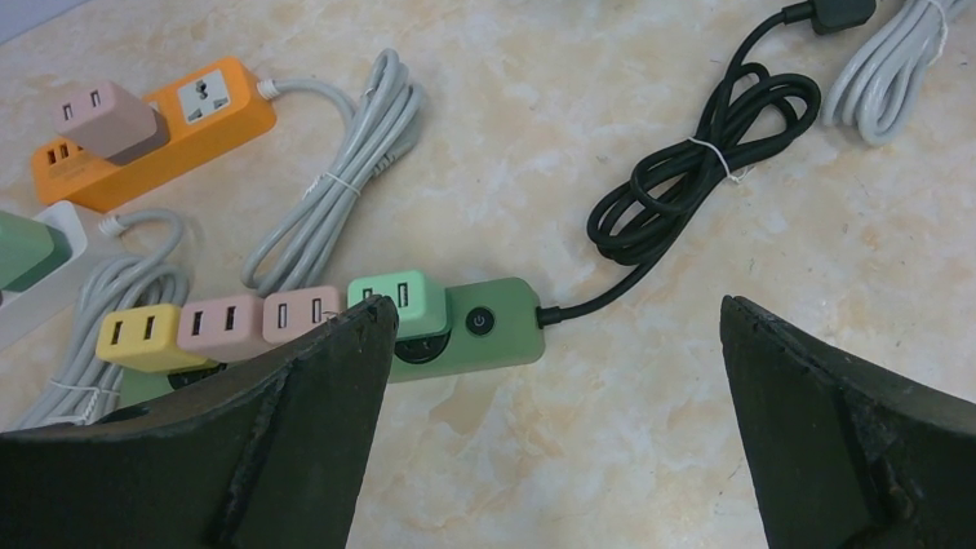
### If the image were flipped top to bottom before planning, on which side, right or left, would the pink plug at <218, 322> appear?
left

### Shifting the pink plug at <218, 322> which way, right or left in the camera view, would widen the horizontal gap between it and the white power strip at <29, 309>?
right

